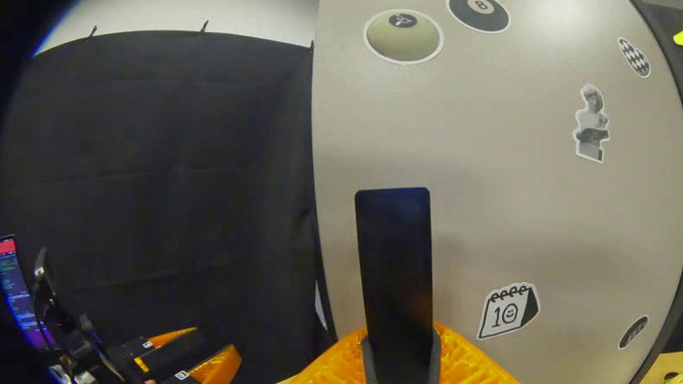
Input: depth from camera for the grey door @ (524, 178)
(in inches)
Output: ~5.4 inches
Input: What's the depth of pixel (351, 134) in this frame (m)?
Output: ~0.152 metres
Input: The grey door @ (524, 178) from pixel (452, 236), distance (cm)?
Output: ~6.0 centimetres
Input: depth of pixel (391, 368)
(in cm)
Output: ~11.1 centimetres
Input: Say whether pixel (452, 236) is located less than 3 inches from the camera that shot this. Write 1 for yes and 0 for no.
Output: 0
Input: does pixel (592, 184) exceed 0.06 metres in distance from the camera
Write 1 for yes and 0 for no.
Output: 1
